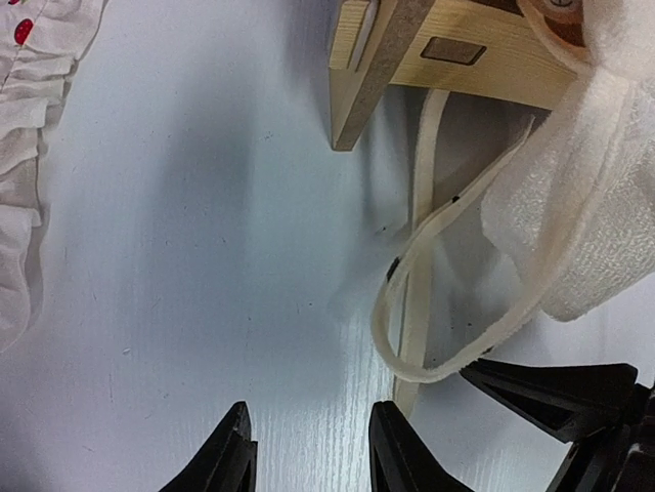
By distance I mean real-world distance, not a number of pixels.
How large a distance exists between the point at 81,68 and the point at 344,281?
20.5 centimetres

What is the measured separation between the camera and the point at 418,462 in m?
0.061

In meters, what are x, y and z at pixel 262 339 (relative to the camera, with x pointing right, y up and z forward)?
(-0.026, -0.046, 0.156)

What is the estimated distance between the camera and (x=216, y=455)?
2.54 inches

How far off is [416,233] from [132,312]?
146 millimetres

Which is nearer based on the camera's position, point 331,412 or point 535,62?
point 535,62

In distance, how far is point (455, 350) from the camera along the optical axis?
0.164 metres

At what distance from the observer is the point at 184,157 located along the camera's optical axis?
0.537 ft

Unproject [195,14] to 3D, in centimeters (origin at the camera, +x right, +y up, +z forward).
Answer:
(-7.5, 13.9, 17.5)

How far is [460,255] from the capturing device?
0.170 m

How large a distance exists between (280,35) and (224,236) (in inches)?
4.74

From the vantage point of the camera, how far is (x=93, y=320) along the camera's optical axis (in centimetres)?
14.9

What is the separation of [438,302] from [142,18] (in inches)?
9.64

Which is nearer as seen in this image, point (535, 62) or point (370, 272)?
point (535, 62)

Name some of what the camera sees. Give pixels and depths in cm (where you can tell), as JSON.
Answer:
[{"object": "cushion", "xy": [599, 196]}, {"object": "straps", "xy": [407, 359], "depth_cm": 16.1}]

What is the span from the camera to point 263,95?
6.75 inches

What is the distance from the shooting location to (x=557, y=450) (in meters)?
0.161
